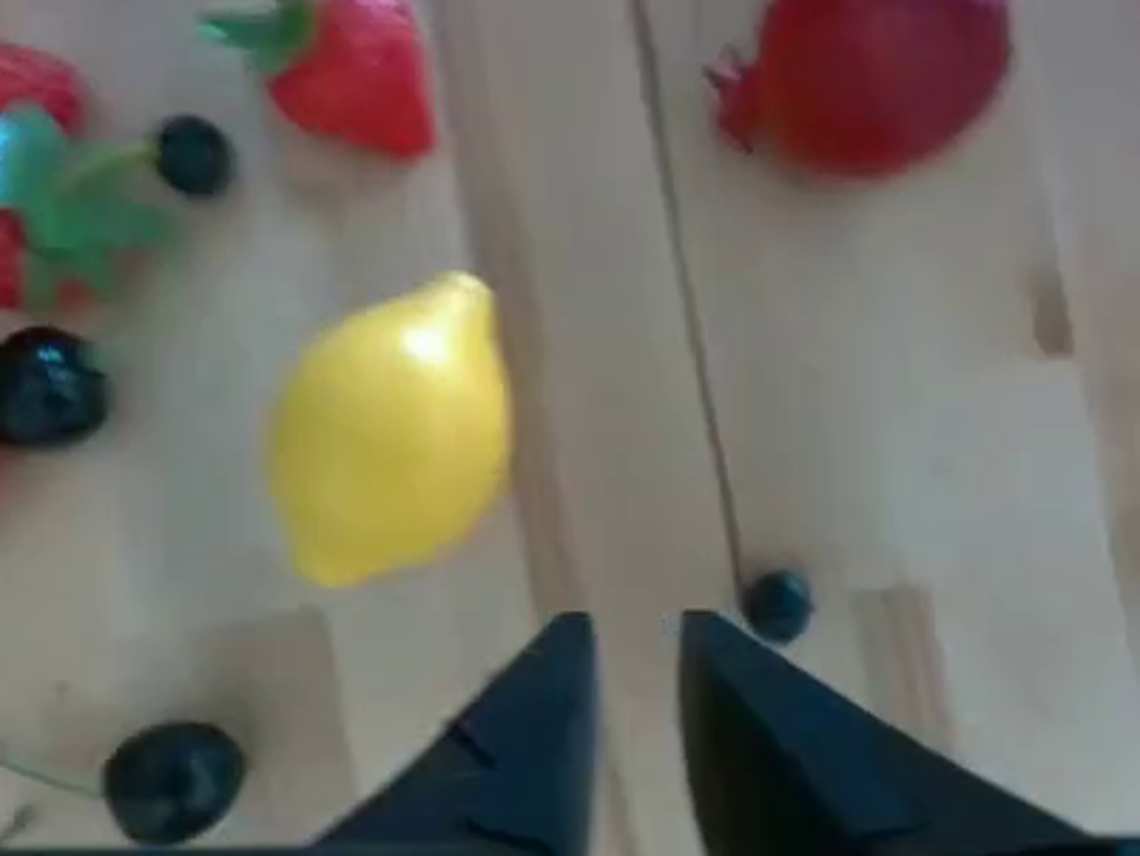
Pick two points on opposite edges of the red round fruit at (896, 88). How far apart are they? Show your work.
Real size ≈ 5.3 cm
Edge pixels: (714, 88), (996, 88)
Size in pixels = 996 - 714 = 282 px
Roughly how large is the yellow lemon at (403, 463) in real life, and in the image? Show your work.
Real size ≈ 4.6 cm
Edge pixels: (358, 313), (432, 558)
Size in pixels = sqrt((432 - 358)^2 + (558 - 313)^2) = 256 px
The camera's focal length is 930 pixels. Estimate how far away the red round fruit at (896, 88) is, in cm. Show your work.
Depth = focal length * real size / size in pixels = 930 * 5.3 / 282 = 17.5 cm
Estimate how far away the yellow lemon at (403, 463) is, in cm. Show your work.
Depth = focal length * real size / size in pixels = 930 * 4.6 / 256 = 16.7 cm
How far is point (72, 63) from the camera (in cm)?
19.0
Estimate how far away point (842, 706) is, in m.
0.079
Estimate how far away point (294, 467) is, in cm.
16.4
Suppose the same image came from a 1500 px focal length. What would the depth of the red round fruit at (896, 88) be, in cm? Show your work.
Depth = focal length * real size / size in pixels = 1500 * 5.3 / 282 = 28.2 cm
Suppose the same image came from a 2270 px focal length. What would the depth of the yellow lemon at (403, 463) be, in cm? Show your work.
Depth = focal length * real size / size in pixels = 2270 * 4.6 / 256 = 40.8 cm
